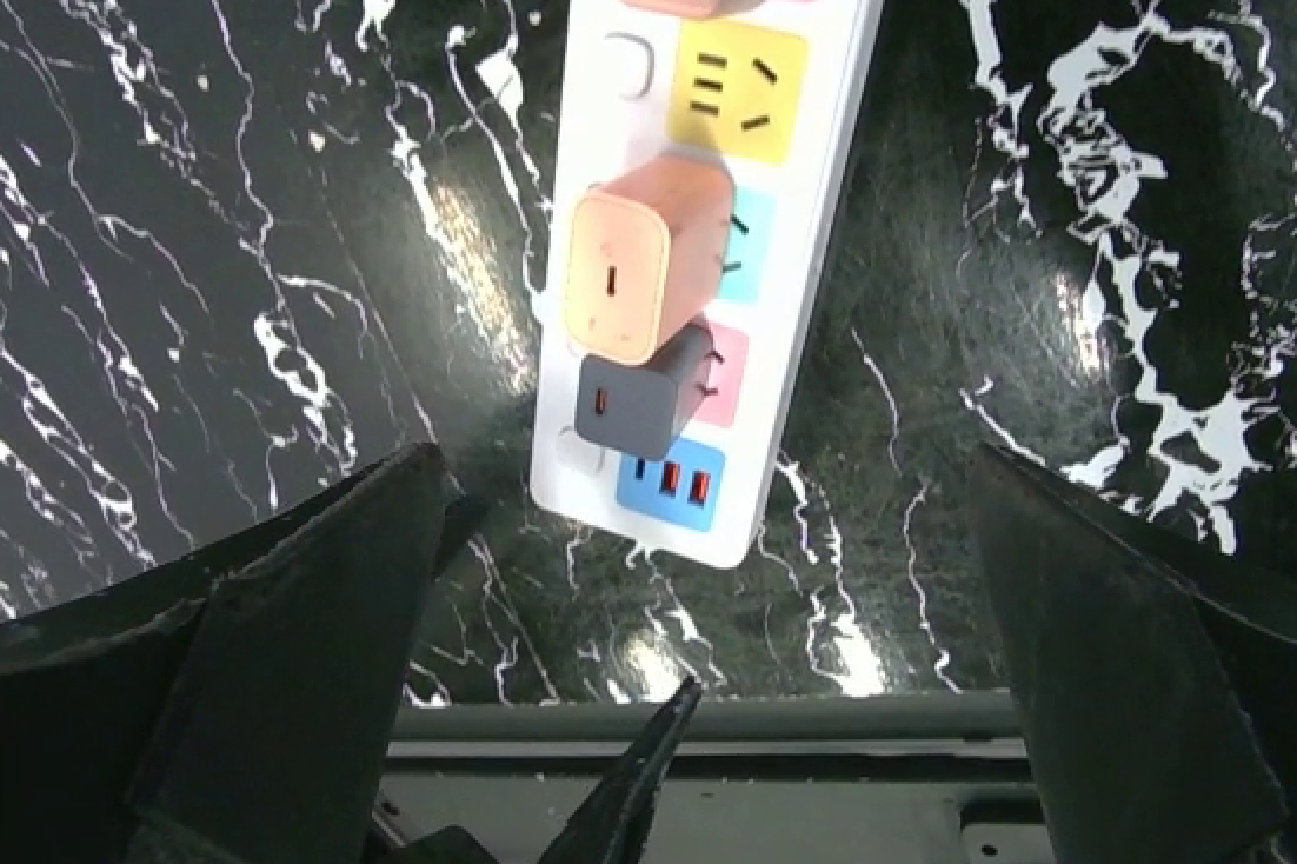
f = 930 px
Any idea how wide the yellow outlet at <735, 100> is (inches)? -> 1.3
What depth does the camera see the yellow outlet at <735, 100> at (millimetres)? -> 240
